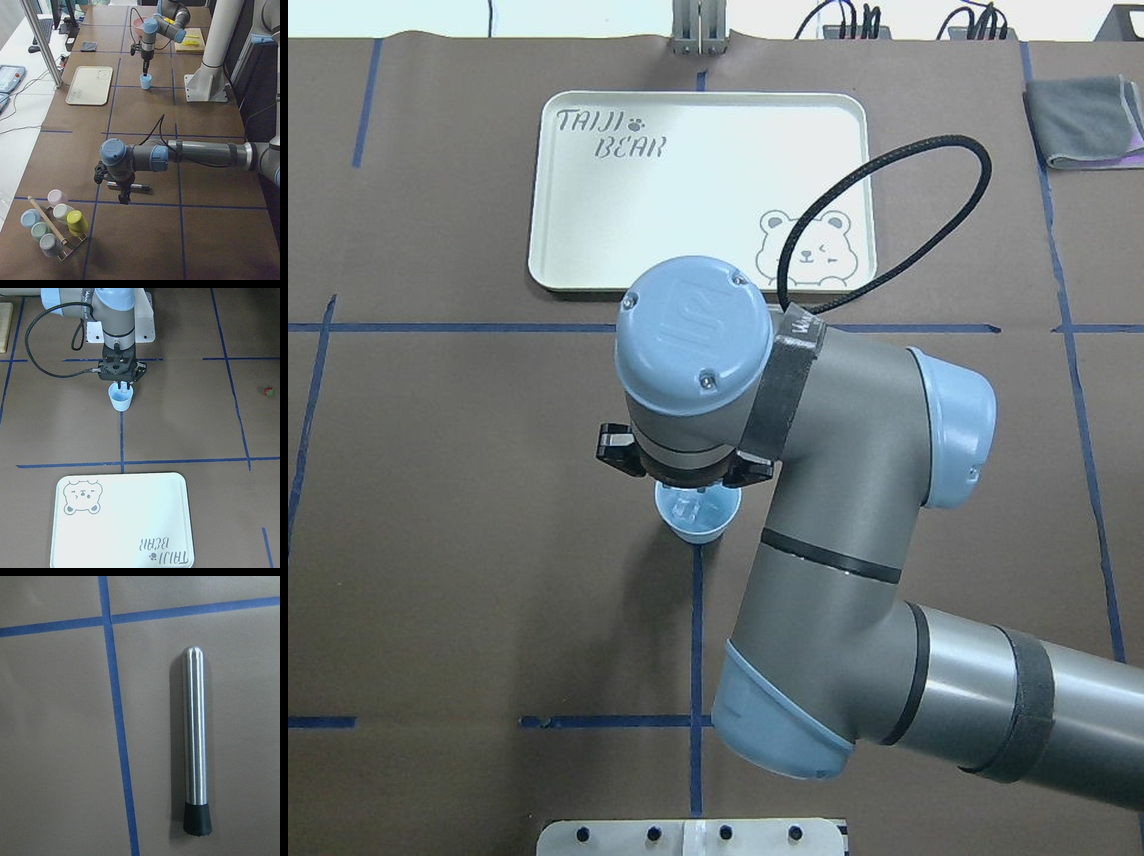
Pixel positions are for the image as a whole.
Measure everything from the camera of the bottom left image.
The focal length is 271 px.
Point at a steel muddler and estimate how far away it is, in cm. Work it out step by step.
Pixel: (198, 745)
Endpoints: (188, 648), (198, 836)
Size in pixels = sqrt((198 - 188)^2 + (836 - 648)^2) = 188 px
Actual size: about 20.8 cm
Distance from the camera = focal length * actual size / size in pixels = 271 * 20.8 / 188 = 30.0 cm
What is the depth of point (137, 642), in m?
0.302
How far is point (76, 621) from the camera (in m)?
0.297
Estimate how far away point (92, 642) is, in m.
0.300
